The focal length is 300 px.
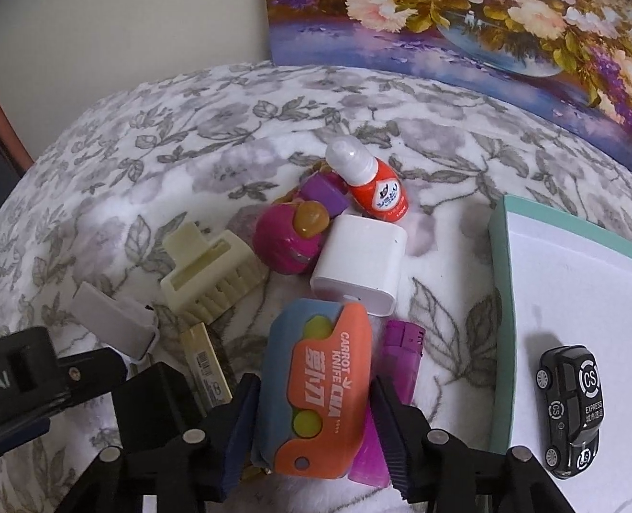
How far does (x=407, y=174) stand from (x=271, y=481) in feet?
0.71

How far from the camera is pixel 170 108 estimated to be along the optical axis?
335mm

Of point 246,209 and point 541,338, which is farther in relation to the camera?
point 246,209

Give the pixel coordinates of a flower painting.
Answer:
(474,29)

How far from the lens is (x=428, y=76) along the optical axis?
1.040ft

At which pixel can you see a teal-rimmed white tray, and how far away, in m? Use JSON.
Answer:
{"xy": [554, 293], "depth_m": 0.143}

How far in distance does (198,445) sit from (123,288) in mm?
156

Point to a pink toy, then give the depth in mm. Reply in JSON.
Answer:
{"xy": [288, 239], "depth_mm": 143}

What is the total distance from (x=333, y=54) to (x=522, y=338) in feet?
1.30

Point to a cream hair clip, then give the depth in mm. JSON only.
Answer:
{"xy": [206, 273], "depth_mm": 139}

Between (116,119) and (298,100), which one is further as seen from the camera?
(116,119)

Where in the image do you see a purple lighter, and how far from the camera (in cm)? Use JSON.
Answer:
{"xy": [403, 366], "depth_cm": 12.5}

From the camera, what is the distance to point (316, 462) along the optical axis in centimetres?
8.4

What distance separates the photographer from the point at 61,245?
212 millimetres

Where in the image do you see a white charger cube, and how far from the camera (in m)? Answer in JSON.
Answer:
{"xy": [360, 263], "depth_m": 0.138}

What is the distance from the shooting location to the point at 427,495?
0.05m

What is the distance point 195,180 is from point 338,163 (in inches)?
5.67

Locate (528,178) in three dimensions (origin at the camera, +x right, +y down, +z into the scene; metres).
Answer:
(0.187, -0.078, 0.206)

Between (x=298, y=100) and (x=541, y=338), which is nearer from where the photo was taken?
(x=541, y=338)

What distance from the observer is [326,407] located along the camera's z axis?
0.306 ft

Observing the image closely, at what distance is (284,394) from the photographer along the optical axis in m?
0.10

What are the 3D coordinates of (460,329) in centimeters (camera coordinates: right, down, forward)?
(7.8, 3.7, 14.1)

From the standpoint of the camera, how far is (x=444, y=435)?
0.219ft
